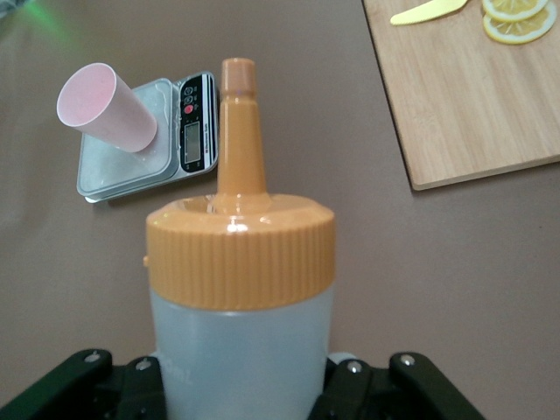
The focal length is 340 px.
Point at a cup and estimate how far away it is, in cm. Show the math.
Location: (90, 92)
Edge pixels: (84, 133), (132, 91)
Apparent size = √((132 - 84)² + (133 - 91)²) = 64 px
Actual size ≈ 6.6 cm
Depth = focal length × actual size / apparent size = 340 × 6.6 / 64 = 35.1 cm
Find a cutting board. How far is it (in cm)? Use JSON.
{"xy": [475, 100], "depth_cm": 32.0}
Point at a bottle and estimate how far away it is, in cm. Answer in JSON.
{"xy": [240, 260], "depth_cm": 6.7}
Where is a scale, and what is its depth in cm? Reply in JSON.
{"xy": [181, 152], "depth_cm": 41.3}
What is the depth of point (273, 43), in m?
0.444
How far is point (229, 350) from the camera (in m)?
0.073
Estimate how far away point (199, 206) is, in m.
0.080
